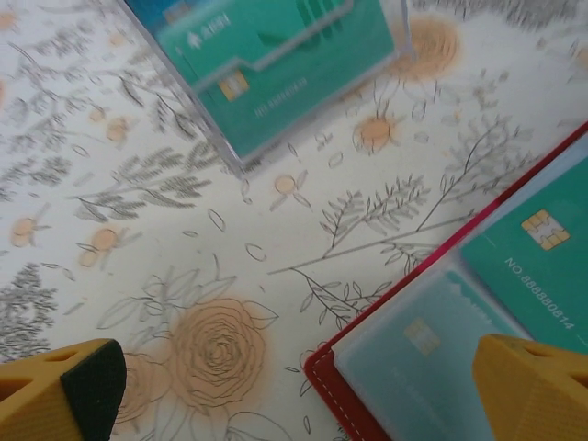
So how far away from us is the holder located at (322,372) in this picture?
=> I'd estimate 5 inches.
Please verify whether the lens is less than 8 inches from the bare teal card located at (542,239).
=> yes
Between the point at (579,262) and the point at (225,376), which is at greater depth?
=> Looks like the point at (225,376).
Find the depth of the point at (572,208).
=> Somewhere near 4 inches.
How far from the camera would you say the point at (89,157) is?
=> I'd estimate 8 inches.
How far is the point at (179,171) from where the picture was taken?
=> About 7 inches.
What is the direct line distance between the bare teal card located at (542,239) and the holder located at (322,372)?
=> It comes to 3 inches.
